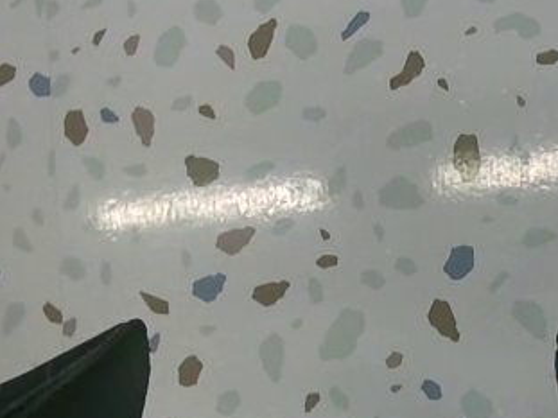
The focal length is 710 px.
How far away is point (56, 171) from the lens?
38.4cm

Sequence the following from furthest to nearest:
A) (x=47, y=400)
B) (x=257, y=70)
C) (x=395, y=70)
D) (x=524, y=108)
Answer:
(x=257, y=70), (x=395, y=70), (x=524, y=108), (x=47, y=400)

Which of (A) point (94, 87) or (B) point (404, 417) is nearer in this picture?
(B) point (404, 417)

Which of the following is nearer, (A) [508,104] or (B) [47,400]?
(B) [47,400]

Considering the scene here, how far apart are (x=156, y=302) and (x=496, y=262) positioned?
0.545 ft

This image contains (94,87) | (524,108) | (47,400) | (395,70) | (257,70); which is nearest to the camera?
(47,400)

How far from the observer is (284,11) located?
0.34 metres

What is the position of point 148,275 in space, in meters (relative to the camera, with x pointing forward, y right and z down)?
(0.358, -0.064, 0.033)

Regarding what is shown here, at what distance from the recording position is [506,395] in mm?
286

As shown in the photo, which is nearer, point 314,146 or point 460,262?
point 460,262

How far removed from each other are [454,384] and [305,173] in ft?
0.38

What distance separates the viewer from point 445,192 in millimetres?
303

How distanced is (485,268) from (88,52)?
0.23 m

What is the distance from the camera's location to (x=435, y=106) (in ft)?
1.01

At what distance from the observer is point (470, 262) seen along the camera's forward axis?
296 millimetres

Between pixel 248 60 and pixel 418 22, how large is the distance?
0.08 metres

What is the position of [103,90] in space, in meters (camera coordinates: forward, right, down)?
(0.377, -0.089, -0.060)

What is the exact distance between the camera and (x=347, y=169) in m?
0.32

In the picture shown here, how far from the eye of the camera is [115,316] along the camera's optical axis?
1.193 feet

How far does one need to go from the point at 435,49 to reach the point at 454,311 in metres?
0.12

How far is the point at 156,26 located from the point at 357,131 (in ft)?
0.40

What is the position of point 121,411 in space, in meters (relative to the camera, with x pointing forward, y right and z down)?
(0.133, -0.029, 0.038)

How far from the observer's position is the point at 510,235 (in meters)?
0.29
